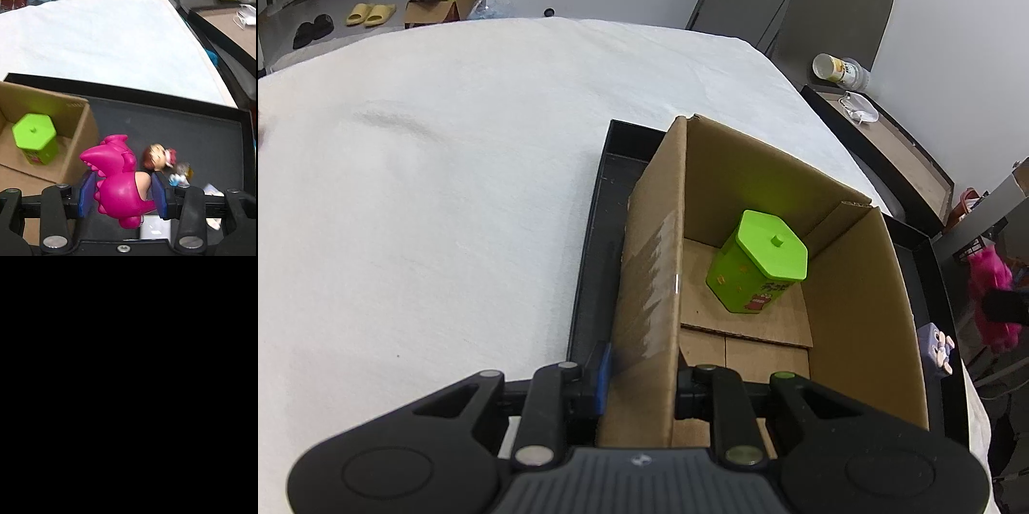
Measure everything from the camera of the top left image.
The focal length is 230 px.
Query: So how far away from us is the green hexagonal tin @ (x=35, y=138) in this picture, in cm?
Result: 26.5 cm.
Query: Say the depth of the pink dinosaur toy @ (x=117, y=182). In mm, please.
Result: 129 mm.
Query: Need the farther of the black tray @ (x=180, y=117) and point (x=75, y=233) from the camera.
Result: The black tray @ (x=180, y=117).
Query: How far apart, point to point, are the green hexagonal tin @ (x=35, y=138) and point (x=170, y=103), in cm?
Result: 20.3 cm.
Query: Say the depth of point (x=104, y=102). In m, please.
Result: 0.363 m.
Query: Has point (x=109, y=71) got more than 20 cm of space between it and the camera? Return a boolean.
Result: True
